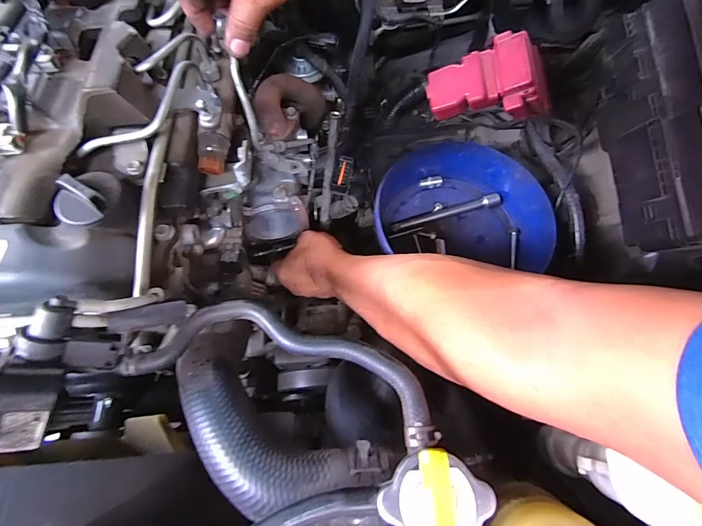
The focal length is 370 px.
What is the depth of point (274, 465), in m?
0.225
